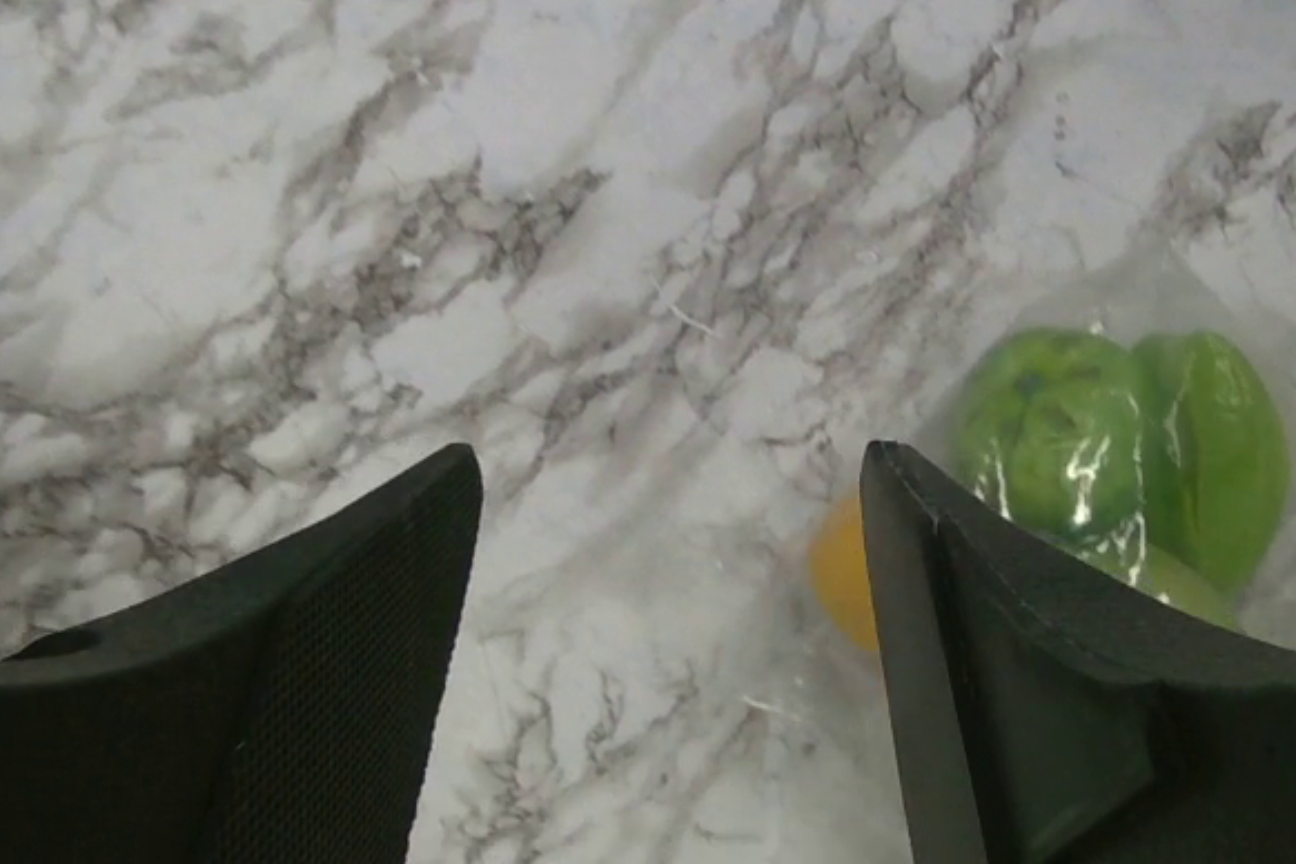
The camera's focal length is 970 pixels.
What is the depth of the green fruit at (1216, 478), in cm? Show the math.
Physical size: about 9.1 cm
Edges: (1205, 333), (1226, 590)
Apparent size = sqrt((1226 - 1205)^2 + (590 - 333)^2) = 258 px
Distance from the camera = focal length * physical size / apparent size = 970 * 9.1 / 258 = 34.2 cm
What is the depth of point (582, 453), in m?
0.383
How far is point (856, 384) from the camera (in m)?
0.395
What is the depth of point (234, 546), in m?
0.368
